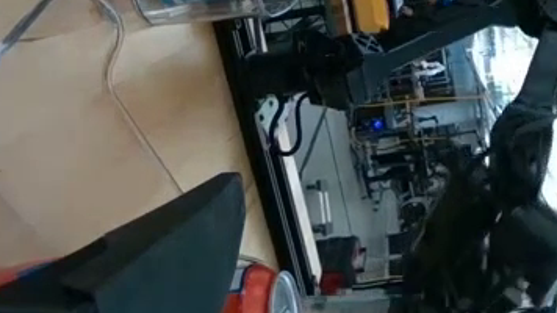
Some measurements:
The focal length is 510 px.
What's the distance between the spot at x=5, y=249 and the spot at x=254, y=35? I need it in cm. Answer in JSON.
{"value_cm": 36.7}

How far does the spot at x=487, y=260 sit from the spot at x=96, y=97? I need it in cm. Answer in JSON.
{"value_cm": 35.6}

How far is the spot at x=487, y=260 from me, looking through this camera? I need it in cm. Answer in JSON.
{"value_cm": 45.8}

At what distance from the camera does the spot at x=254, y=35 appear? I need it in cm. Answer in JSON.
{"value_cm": 57.1}

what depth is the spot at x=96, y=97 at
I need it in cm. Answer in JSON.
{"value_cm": 33.5}

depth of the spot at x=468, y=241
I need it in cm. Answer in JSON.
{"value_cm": 46.6}

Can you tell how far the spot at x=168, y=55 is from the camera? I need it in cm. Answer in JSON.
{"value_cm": 41.6}

